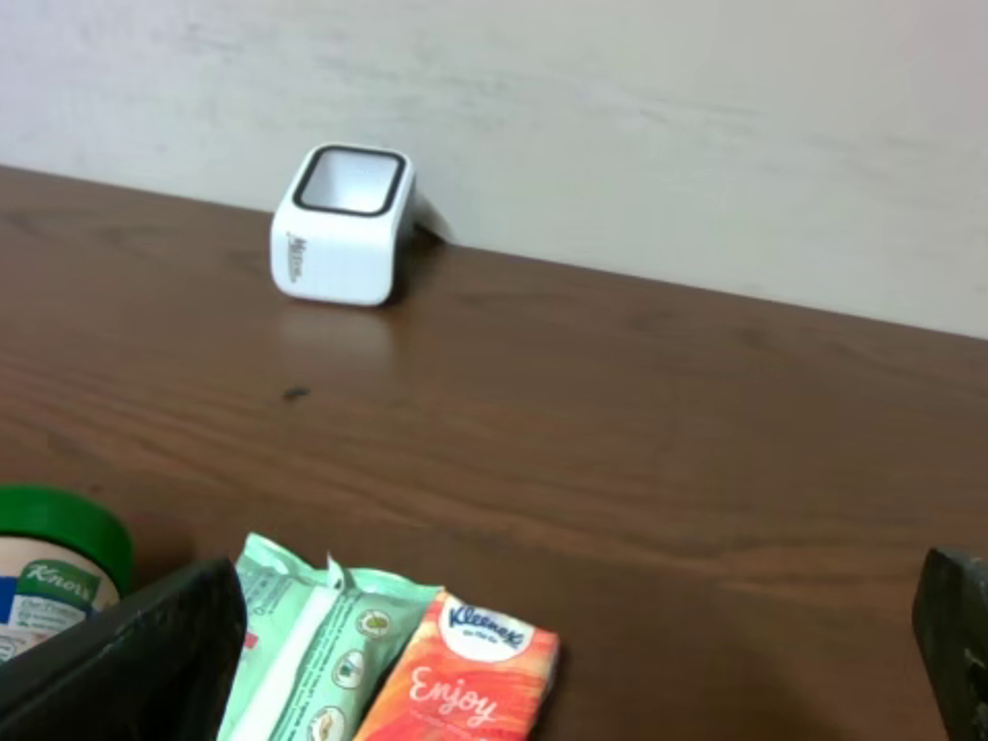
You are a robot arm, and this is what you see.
Prompt: If the green pack at pixel x=334, y=616 were mistakenly moved to exactly where the jar at pixel x=23, y=548 is, would it shift to the left or right?
Response: Left.

Prompt: With the camera turning leftward, would whatever is at the centre of the current view leave the shot earlier or later than the green pack at pixel x=334, y=616?
Response: Earlier.

